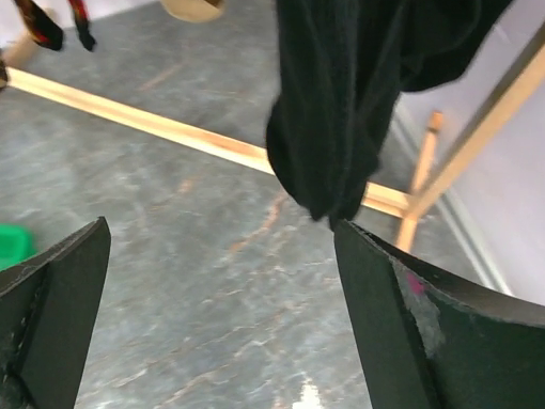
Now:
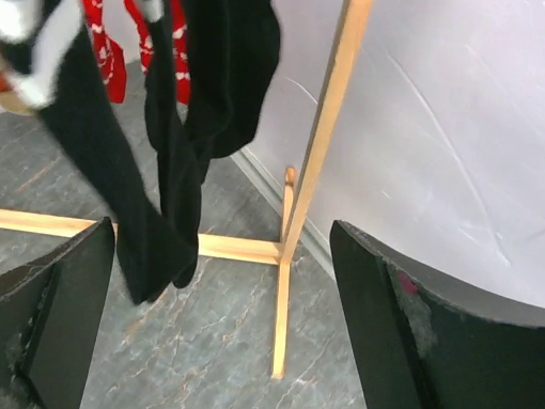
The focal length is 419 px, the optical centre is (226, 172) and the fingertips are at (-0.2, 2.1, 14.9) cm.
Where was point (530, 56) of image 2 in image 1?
out of view
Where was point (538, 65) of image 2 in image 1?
out of view
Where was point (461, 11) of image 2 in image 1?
out of view
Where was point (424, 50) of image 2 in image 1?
out of view
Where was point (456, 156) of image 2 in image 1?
out of view
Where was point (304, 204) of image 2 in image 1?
[465, 158]
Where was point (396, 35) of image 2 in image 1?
out of view
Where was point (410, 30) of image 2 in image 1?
out of view
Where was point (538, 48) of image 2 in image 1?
out of view
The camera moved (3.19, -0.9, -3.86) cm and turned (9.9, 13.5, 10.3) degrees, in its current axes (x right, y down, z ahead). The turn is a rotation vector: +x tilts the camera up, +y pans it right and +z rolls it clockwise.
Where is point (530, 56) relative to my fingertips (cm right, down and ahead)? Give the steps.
Match in image 1: out of view, so can't triangulate
Depth by eye ~ 25.6 cm
Right of the camera ~ 18.8 cm
Down from the camera ~ -7.3 cm
Offset = (right, down, depth) - fingertips = (18.8, -7.3, 25.6) - (-0.2, 2.1, 14.9) = (19.0, -9.4, 10.7) cm
Between the fingers? no
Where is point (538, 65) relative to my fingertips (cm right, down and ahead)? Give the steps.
Match in image 1: out of view, so can't triangulate
Depth by eye ~ 25.5 cm
Right of the camera ~ 19.2 cm
Down from the camera ~ -6.6 cm
Offset = (right, down, depth) - fingertips = (19.2, -6.6, 25.5) - (-0.2, 2.1, 14.9) = (19.4, -8.7, 10.6) cm
Between the fingers? no
